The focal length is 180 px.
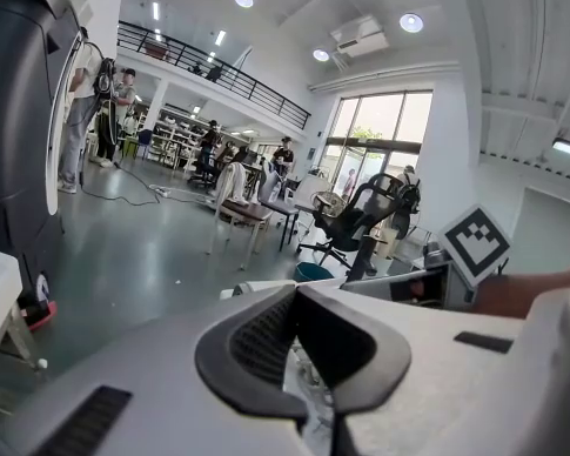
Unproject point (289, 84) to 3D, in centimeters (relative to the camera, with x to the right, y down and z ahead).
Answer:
(11.3, -566.7, 560.0)

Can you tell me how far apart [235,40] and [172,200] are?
22.252 ft

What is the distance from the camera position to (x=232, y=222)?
163.3 cm

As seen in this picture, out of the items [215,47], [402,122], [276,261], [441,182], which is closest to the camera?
[276,261]

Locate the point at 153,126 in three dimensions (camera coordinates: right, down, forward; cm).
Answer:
(-359.0, -256.9, 365.6)

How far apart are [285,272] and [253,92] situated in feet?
21.332

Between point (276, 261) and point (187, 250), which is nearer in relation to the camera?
point (187, 250)

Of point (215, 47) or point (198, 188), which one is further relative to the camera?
point (215, 47)

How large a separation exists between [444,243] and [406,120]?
18.958 ft

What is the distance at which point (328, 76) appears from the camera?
17.886 feet

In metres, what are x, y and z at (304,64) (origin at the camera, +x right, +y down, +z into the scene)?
(0.719, -6.528, 5.237)

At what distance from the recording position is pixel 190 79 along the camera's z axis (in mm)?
3701

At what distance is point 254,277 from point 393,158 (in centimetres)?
494.2

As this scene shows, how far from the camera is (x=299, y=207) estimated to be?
2.413m

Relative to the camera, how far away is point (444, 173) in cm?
288.1

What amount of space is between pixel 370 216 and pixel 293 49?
733.2cm

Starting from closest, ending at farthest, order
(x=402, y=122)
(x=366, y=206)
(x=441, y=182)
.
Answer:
(x=366, y=206), (x=441, y=182), (x=402, y=122)

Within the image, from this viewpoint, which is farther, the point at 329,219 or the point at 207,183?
the point at 207,183

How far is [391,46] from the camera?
313.4 cm

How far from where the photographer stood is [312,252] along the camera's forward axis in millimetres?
2197

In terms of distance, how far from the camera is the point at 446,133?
108.60 inches

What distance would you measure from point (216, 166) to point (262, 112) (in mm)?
3327

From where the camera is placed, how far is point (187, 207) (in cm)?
209.0
